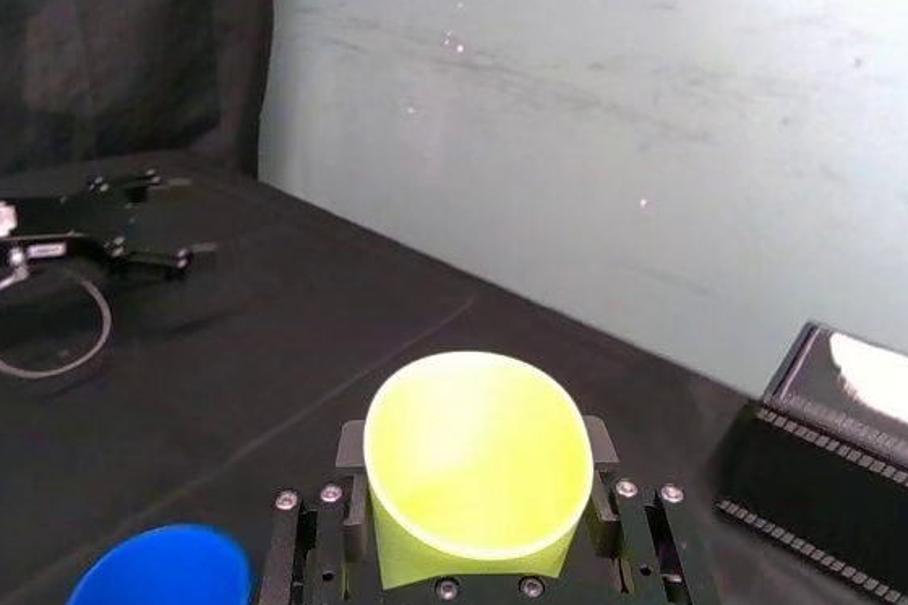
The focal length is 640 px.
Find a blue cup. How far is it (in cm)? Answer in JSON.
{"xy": [175, 574], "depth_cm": 27.0}
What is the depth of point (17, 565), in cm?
32.7
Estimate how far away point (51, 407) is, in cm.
43.2
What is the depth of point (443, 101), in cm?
96.8
